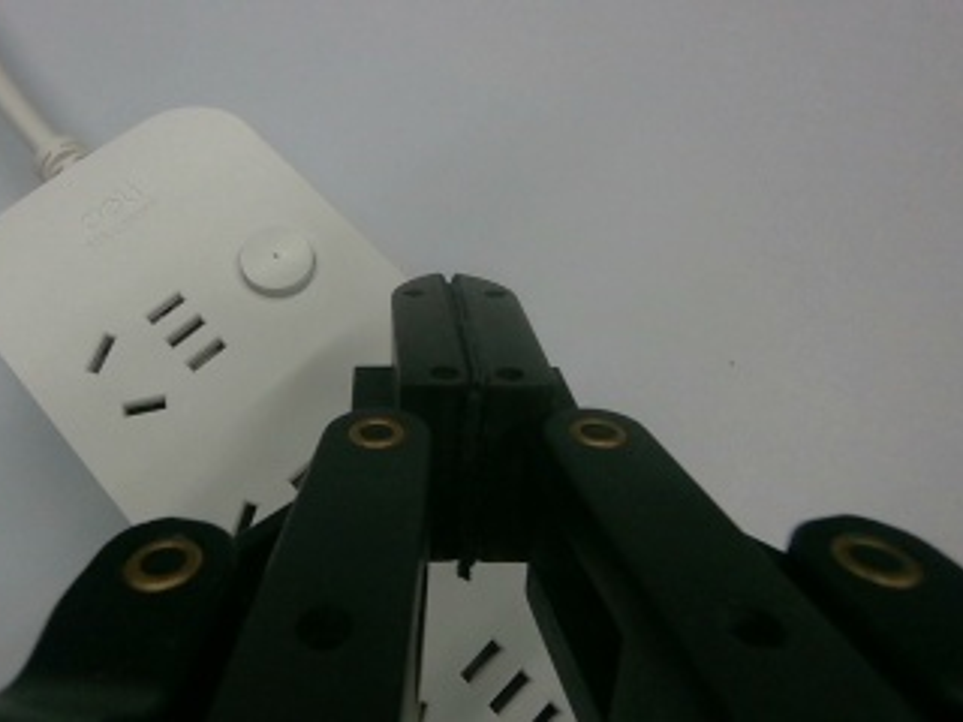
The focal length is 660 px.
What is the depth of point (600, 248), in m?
0.171
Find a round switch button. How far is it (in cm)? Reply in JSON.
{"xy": [275, 260], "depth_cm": 12.6}
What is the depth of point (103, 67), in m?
0.186
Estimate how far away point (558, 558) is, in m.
0.076
